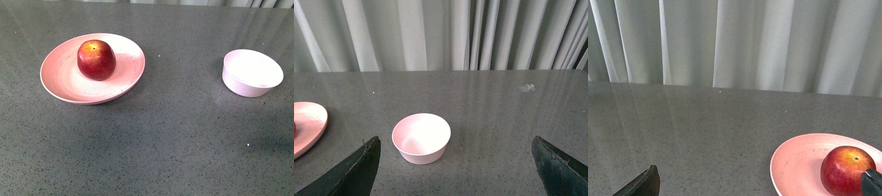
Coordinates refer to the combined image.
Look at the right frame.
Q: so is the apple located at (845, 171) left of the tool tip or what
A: No.
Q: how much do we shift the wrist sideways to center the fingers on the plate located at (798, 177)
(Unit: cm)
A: Right by 9.9 centimeters.
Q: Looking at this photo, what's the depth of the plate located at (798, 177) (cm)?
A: Approx. 42.5 centimeters.
